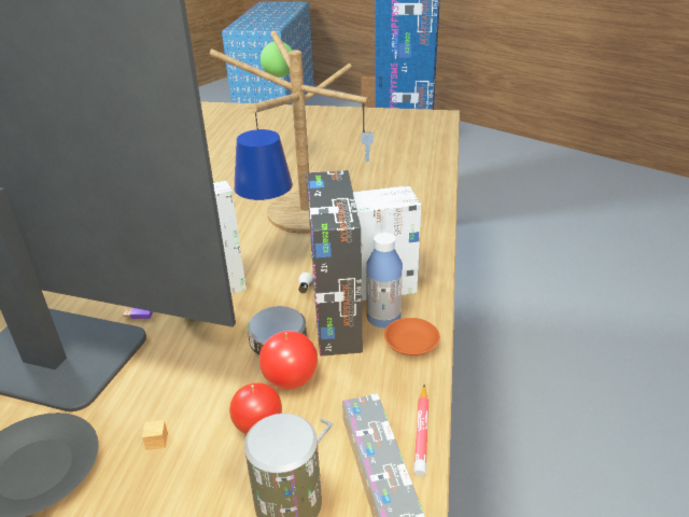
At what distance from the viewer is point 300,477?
61.2cm

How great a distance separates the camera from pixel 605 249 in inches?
93.00

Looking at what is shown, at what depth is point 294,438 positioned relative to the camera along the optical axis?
62.6cm

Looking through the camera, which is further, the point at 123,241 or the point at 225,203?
the point at 225,203

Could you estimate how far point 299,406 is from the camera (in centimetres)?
80.7

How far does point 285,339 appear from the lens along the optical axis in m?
0.808

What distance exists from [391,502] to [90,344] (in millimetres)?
509

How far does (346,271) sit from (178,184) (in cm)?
25.4

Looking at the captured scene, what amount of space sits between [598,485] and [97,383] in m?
1.223

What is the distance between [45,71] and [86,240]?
0.667ft

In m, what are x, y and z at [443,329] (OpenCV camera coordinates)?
(0.147, 0.105, 0.928)

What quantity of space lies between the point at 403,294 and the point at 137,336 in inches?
16.25

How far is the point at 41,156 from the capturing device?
2.255 feet

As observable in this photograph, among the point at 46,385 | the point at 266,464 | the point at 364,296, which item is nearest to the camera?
the point at 266,464

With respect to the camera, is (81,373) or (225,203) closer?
(81,373)

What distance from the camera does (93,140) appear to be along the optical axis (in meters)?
0.653

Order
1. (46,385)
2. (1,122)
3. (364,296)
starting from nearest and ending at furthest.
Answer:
(1,122) < (46,385) < (364,296)

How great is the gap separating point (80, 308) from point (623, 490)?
4.252 ft

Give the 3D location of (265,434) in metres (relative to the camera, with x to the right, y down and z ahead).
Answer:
(-0.080, 0.179, 0.631)

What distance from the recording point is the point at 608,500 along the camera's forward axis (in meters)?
1.473

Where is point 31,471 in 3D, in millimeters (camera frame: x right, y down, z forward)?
(-368, 250, 729)

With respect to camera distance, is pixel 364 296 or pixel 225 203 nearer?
pixel 225 203

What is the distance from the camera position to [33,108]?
65.3cm
